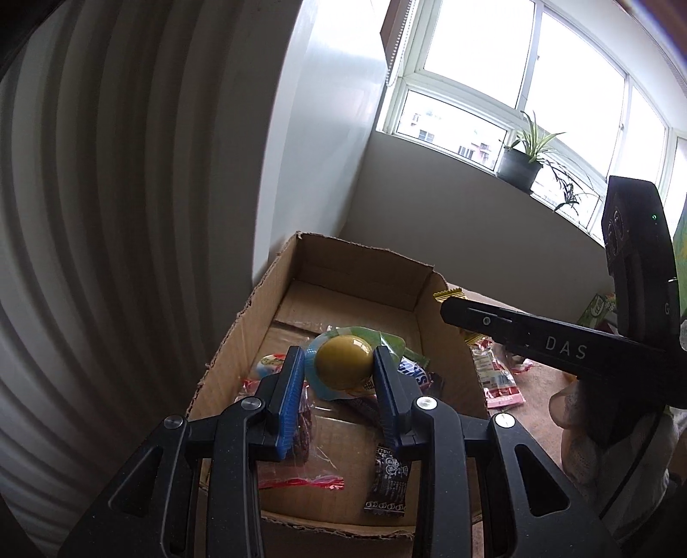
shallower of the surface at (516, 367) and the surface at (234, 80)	the surface at (234, 80)
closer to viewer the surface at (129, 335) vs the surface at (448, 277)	the surface at (129, 335)
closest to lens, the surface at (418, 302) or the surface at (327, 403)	the surface at (327, 403)
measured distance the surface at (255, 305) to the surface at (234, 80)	157 mm
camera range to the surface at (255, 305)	185 mm
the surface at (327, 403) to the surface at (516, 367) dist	244 mm
